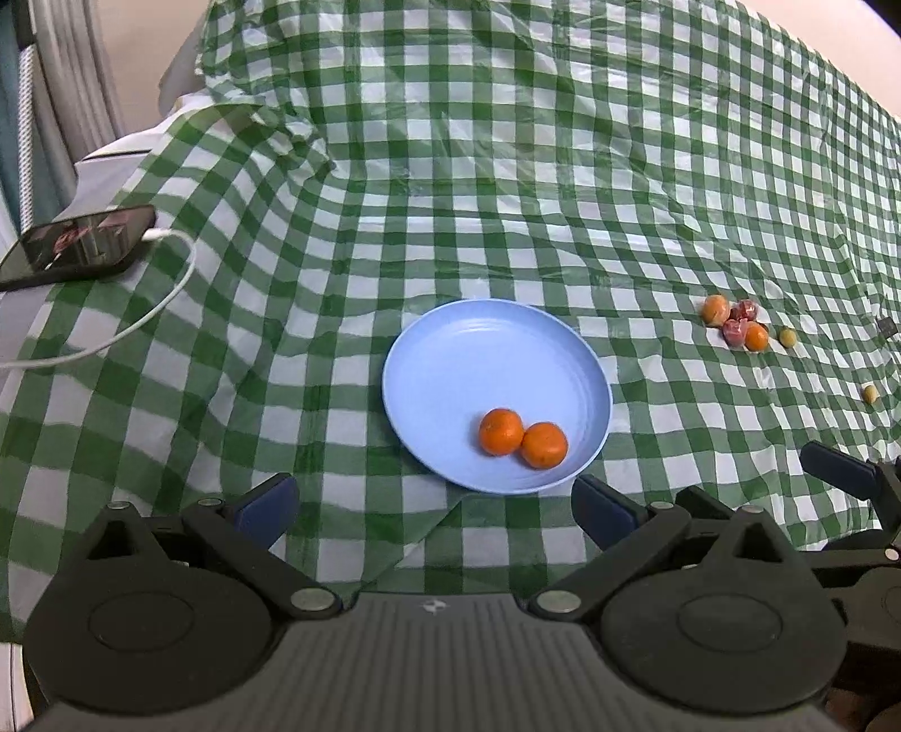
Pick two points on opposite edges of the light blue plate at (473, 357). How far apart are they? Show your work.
Physical size ≈ 20.0 cm
Edge pixels: (385, 363), (608, 429)
Size in pixels = √((608 - 385)² + (429 - 363)²) = 233 px
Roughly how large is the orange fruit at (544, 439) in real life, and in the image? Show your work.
Physical size ≈ 3.7 cm
Edge pixels: (544, 422), (544, 468)
Size in pixels = 468 - 422 = 46 px
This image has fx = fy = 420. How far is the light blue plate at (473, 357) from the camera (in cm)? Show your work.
Depth = focal length × physical size / size in pixels = 420 × 20.0 / 233 = 36.1 cm
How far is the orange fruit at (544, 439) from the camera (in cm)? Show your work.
Depth = focal length × physical size / size in pixels = 420 × 3.7 / 46 = 33.8 cm
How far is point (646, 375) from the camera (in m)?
0.39
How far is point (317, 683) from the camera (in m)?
0.04
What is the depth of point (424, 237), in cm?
50.0
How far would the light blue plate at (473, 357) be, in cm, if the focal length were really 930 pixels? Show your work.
Depth = focal length × physical size / size in pixels = 930 × 20.0 / 233 = 79.8 cm
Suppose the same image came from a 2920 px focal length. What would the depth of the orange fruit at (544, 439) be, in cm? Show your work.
Depth = focal length × physical size / size in pixels = 2920 × 3.7 / 46 = 234.9 cm
